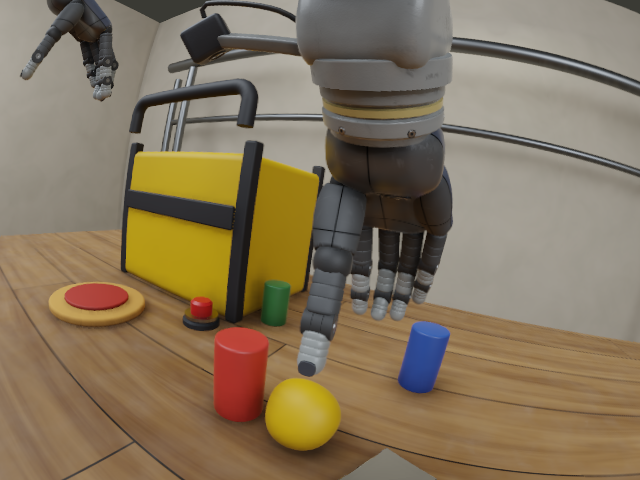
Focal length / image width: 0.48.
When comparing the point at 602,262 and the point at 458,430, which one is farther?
the point at 602,262

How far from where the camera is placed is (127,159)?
2831 millimetres

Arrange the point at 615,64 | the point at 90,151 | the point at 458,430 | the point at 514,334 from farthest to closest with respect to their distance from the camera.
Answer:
the point at 90,151
the point at 615,64
the point at 514,334
the point at 458,430

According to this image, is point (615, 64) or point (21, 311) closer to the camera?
point (21, 311)

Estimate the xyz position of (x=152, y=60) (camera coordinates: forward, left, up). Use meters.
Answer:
(2.659, 1.843, 1.976)

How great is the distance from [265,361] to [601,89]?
228.9 cm

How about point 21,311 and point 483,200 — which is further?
point 483,200

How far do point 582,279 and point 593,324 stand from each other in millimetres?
312

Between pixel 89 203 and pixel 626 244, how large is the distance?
4.408m

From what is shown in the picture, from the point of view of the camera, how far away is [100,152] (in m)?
2.513

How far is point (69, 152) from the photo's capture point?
7.165 ft

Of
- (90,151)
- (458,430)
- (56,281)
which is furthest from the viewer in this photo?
(90,151)

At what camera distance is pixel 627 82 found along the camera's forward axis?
2.916 feet

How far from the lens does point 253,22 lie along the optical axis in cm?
212.4

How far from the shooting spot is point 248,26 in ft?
7.035

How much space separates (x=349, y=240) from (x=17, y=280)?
2.198ft

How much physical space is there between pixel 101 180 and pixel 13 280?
2.837 metres

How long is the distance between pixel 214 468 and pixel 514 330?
0.699 metres

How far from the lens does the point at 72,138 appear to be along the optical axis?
7.136ft

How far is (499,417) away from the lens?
0.971 ft

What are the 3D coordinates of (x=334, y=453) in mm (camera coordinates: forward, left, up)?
(238, -13, -196)

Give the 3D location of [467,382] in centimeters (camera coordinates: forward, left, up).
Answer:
(38.5, -21.6, -20.9)

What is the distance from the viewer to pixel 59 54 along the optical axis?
5.726 feet
